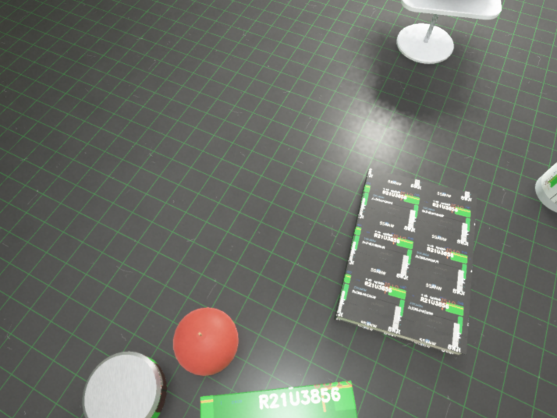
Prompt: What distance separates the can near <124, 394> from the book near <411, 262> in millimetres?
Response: Approximately 372 millimetres

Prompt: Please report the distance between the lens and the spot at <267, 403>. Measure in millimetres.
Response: Approximately 381 millimetres

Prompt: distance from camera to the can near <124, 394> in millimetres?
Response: Approximately 414 millimetres

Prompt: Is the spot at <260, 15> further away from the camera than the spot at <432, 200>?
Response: Yep

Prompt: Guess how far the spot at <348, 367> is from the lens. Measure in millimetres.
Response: Approximately 463 millimetres

